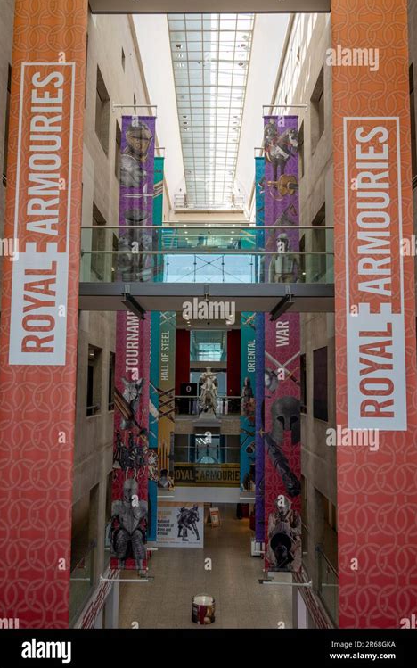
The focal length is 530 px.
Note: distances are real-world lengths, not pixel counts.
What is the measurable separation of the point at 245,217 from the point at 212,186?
3430 mm

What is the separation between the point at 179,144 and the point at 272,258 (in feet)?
76.7

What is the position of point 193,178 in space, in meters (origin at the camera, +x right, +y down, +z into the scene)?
(-1.02, -10.78, 37.03)

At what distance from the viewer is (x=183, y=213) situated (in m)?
38.8

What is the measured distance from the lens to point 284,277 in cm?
1011

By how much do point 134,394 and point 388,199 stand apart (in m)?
7.56

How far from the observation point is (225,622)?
14531 millimetres

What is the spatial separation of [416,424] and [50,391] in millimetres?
5437

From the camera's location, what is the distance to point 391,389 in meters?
7.88

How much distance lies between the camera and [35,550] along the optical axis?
7609 millimetres

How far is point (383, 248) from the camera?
815cm

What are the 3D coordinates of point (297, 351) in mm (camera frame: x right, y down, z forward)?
(2072, 417, 12453)

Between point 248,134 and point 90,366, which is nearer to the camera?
point 90,366

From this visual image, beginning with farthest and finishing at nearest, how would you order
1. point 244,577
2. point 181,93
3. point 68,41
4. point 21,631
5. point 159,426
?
point 181,93 > point 159,426 > point 244,577 > point 68,41 > point 21,631

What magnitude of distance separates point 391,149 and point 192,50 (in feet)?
55.8

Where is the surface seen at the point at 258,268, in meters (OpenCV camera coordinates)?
(0.96, -1.26, 10.18)

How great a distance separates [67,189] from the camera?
8.28 meters

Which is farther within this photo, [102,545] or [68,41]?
[102,545]

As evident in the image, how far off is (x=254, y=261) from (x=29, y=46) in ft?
17.1

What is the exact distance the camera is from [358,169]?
27.3 feet

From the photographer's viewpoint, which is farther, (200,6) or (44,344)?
(200,6)

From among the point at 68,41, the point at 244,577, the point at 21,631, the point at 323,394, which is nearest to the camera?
the point at 21,631

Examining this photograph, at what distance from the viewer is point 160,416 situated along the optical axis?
21328 millimetres
